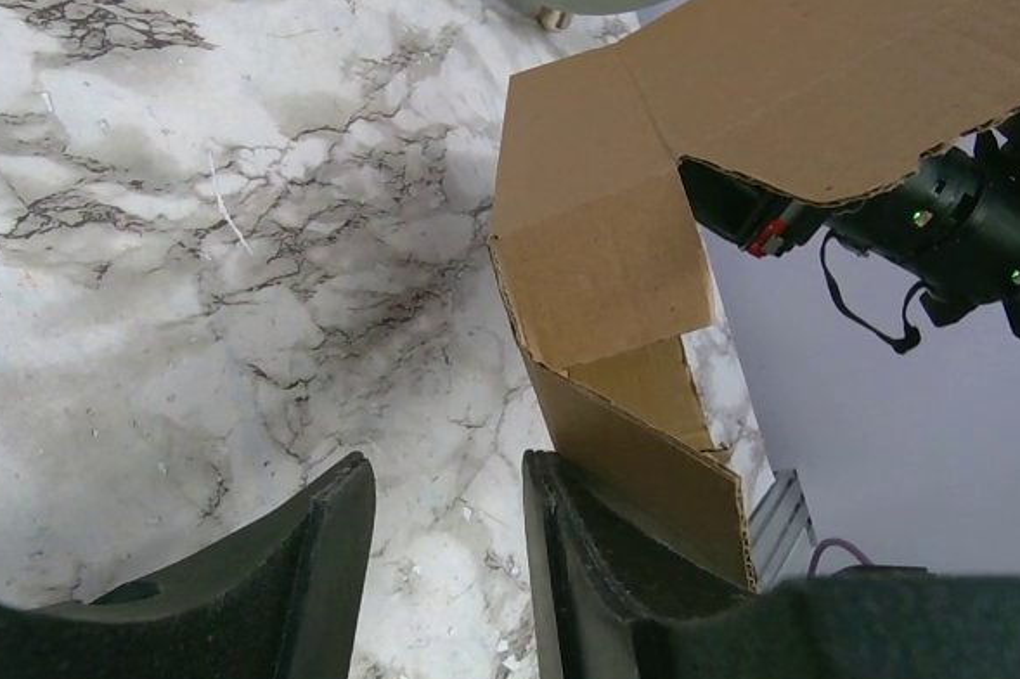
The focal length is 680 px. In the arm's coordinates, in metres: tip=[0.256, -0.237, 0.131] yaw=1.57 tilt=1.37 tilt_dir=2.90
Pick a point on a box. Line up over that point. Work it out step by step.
Box: at (811, 77)
Where the gripper would land: (448, 465)
Offset right in the picture ≈ 0.021 m
Offset up in the picture ≈ 0.073 m
Picture right, in the arm's axes = (cos(yaw), sin(yaw)) = (cos(1.57), sin(1.57)) = (0.001, 1.000)
Picture up, in the arm's axes = (-sin(yaw), cos(yaw)) = (-1.000, 0.001)
Move = offset right · picture right + offset up · picture up = 0.021 · (0.001, 1.000) + 0.073 · (-1.000, 0.001) = (-0.073, 0.021) m
Target = tip + move = (0.256, -0.237) + (-0.073, 0.021) = (0.183, -0.216) m
Distance to move = √((-0.073)² + 0.021²) = 0.076 m
Lined up before moving (within 0.02 m)? 0.076 ≥ 0.02, so no
